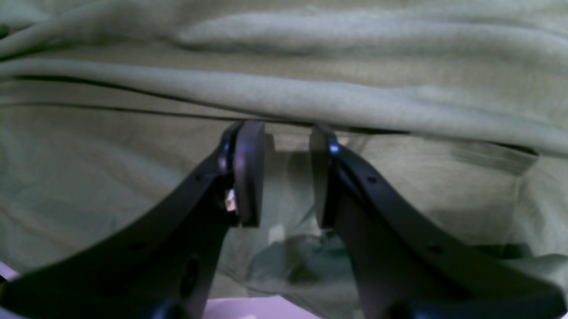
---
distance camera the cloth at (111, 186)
14.7 cm
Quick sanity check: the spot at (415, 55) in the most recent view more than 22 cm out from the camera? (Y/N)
N
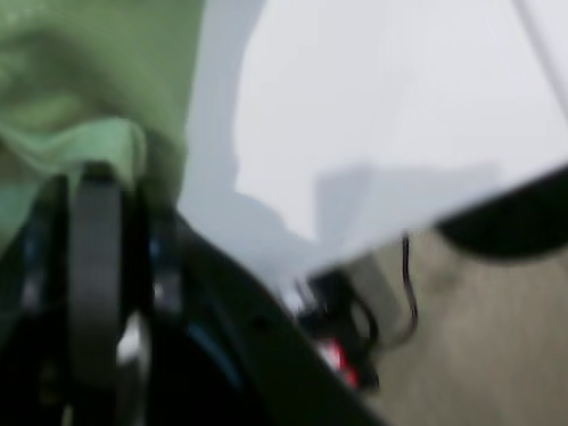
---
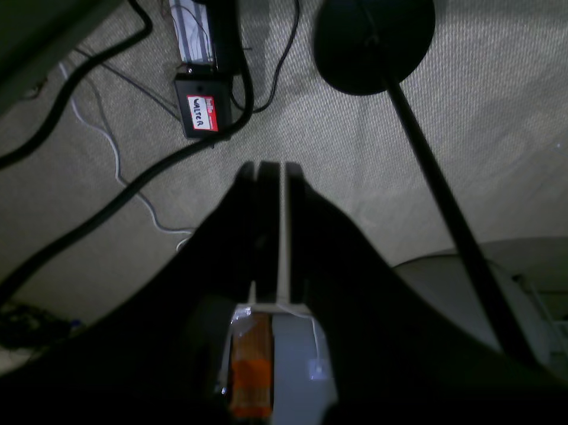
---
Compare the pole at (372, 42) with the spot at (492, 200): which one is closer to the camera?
the pole at (372, 42)
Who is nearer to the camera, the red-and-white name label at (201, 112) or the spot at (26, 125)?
the red-and-white name label at (201, 112)
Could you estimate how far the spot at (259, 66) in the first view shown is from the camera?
15.3 cm
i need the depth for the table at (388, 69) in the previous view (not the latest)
17.3 cm
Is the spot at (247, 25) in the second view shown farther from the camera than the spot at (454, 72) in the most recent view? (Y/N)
N
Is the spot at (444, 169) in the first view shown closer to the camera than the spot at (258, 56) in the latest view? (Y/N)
Y
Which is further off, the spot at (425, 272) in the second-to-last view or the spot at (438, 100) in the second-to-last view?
the spot at (425, 272) in the second-to-last view
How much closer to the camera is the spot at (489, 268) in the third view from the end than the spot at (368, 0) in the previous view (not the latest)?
11.9 cm
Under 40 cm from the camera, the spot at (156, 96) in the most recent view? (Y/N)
N
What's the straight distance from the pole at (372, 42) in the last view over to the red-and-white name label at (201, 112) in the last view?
34.8 cm
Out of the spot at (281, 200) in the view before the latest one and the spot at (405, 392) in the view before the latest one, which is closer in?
the spot at (281, 200) in the view before the latest one
